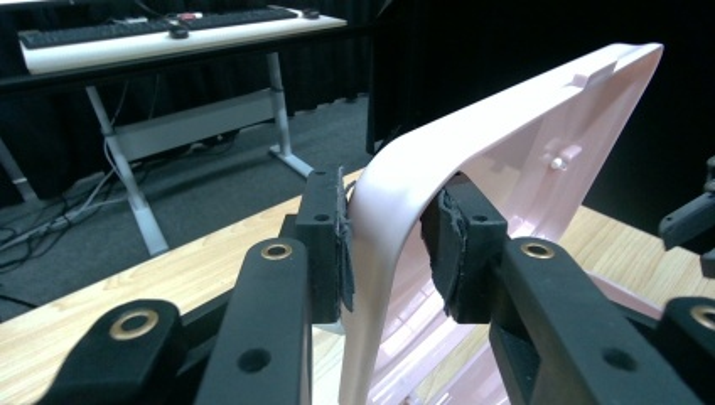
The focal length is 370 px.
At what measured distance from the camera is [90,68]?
912 millimetres

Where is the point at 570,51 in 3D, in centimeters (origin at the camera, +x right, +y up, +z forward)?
(56.9, 40.5, 97.0)

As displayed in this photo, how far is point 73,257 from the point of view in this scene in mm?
1422

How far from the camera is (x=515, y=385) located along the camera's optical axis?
0.07m

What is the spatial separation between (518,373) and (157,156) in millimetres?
2261

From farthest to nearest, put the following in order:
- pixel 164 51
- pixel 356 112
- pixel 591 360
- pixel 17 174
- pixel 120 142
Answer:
pixel 356 112 > pixel 17 174 > pixel 120 142 > pixel 164 51 > pixel 591 360

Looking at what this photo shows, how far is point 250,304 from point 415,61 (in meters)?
1.46

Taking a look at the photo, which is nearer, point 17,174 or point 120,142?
point 120,142

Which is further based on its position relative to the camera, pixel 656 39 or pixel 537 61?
pixel 537 61

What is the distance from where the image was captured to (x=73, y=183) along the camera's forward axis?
1.80 meters

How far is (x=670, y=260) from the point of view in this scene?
46.1cm

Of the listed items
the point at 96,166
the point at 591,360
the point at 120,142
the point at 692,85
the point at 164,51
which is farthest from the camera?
the point at 96,166

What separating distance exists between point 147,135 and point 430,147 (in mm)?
1698

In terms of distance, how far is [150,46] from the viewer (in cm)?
101.9

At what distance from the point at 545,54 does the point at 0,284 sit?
6.464 ft

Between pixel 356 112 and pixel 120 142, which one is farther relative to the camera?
pixel 356 112

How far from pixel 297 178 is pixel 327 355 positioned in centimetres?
157.1

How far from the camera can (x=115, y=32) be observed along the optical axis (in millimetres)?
1183

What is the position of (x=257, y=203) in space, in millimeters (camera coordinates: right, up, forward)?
(-467, -2, 1703)

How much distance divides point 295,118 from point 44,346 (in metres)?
2.26

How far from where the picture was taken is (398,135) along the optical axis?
64.06 inches

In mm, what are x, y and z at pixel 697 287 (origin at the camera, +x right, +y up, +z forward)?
(397, -99, 426)

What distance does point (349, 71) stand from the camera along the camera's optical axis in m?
2.60
